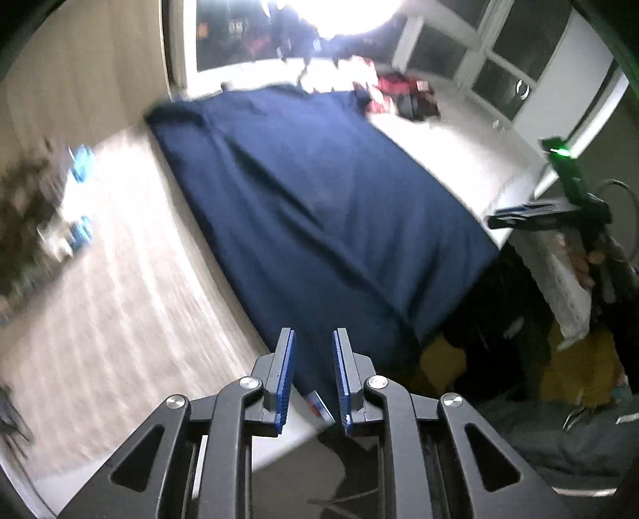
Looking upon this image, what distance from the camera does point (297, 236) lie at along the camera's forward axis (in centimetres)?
27.3

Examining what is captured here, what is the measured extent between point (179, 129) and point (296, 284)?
350 mm

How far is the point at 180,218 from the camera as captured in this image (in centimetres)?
27.4

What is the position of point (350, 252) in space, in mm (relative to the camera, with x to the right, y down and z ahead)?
(41, -20, 276)

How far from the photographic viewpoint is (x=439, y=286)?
287 millimetres

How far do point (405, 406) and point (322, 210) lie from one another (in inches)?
10.30

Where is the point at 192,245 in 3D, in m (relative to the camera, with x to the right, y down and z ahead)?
(-0.141, -0.029, 0.258)

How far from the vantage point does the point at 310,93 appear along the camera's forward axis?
445mm

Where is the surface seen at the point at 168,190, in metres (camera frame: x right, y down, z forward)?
(-0.209, -0.115, 0.293)

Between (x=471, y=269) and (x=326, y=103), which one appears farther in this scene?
(x=326, y=103)

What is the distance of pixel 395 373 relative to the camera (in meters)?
0.23

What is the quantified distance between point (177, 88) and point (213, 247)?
501 millimetres

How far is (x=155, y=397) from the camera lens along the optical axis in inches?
6.93

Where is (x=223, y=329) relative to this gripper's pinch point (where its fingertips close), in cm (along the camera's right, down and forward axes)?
(-8.8, 2.2, 9.1)

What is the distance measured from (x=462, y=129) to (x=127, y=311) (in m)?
0.91

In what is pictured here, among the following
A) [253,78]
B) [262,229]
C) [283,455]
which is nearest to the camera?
[283,455]

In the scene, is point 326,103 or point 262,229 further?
point 326,103

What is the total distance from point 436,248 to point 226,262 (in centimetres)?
27.2

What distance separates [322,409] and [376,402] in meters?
0.15

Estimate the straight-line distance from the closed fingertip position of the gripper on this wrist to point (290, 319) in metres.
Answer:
0.10

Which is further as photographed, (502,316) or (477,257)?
(502,316)

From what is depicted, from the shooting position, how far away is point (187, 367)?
19.7 cm

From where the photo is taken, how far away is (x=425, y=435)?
62 millimetres

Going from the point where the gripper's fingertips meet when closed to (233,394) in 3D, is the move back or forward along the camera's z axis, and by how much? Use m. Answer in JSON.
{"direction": "back", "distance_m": 0.062}

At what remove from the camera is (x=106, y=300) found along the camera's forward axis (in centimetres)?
20.4

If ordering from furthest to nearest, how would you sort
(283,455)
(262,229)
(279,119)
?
1. (279,119)
2. (262,229)
3. (283,455)

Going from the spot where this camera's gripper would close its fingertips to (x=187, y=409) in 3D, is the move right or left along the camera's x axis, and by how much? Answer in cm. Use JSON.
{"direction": "left", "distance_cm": 4.0}
